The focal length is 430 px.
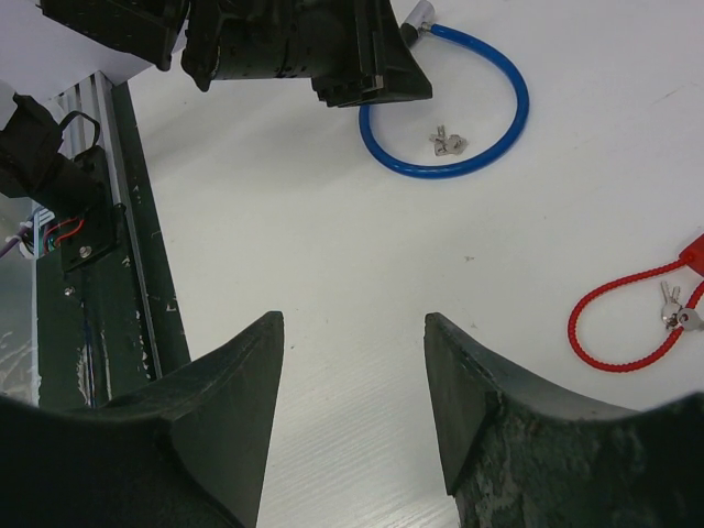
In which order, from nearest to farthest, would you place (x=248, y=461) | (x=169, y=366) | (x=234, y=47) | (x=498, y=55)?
(x=248, y=461), (x=234, y=47), (x=169, y=366), (x=498, y=55)

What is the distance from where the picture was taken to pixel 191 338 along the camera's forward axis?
41.5 centimetres

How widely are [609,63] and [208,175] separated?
45.1 centimetres

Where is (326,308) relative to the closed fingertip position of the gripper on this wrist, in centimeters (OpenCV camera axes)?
(-2.6, 1.7, 23.8)

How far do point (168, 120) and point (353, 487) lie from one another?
53.0 centimetres

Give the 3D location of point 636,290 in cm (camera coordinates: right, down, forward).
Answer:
(21.0, 1.6, 32.0)

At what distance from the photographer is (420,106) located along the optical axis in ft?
1.545

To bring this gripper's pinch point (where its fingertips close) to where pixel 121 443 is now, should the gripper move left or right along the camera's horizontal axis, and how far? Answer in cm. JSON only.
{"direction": "left", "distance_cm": 2.6}

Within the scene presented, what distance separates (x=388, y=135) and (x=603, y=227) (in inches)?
9.04

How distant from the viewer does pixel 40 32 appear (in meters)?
0.652

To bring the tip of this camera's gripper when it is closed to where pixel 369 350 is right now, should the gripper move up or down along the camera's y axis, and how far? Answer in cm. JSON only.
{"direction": "down", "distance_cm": 4.9}

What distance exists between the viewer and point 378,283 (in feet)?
1.260

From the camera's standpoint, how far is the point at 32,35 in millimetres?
647

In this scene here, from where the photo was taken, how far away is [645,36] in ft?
1.406

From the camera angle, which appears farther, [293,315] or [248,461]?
[293,315]

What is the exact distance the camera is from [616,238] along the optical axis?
34.3 cm

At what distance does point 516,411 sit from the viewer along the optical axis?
0.066 m

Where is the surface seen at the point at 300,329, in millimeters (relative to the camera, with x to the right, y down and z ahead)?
(-49, 54, 385)

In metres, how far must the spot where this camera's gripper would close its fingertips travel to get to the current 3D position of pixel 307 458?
0.225

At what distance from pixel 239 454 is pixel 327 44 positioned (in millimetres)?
305

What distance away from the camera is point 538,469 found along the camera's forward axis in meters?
0.058

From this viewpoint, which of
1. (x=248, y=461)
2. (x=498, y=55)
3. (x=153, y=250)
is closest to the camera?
(x=248, y=461)

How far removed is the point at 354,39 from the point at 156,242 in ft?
1.052

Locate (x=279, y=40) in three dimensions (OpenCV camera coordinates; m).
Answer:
(-0.052, -0.156, 0.291)

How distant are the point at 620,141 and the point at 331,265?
284mm

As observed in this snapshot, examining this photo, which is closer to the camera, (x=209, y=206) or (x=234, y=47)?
(x=234, y=47)
